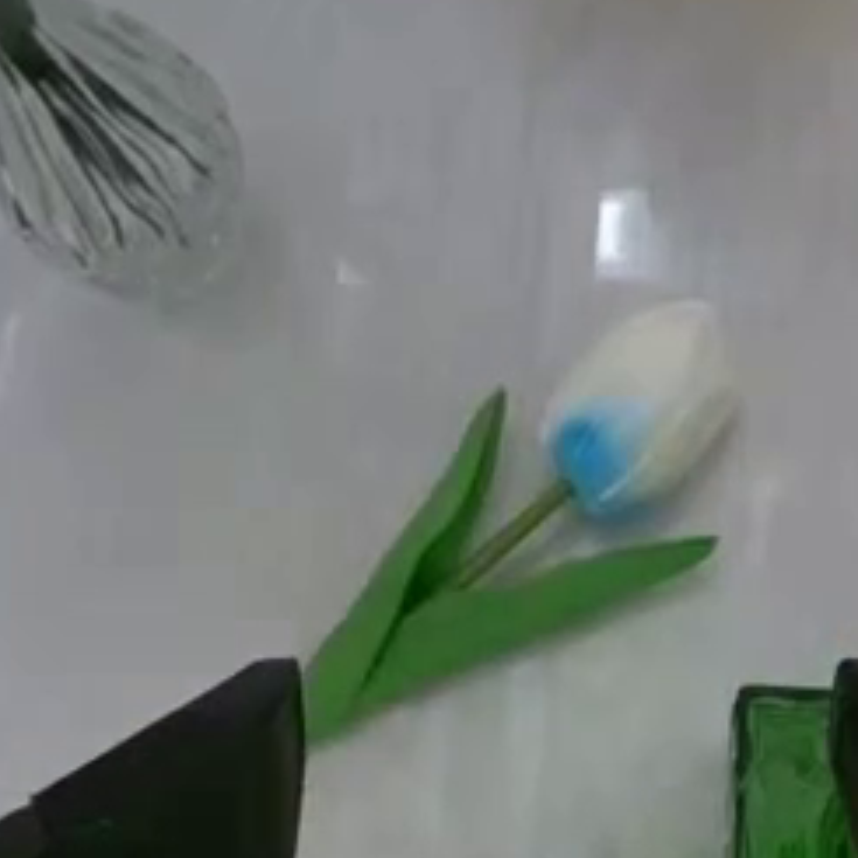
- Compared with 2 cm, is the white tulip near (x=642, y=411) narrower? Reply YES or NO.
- NO
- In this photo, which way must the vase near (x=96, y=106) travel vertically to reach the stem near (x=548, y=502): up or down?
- down
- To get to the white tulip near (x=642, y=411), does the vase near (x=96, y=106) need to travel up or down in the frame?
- down
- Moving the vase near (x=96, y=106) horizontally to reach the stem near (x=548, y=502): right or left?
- right
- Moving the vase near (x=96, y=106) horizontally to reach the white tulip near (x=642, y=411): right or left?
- right
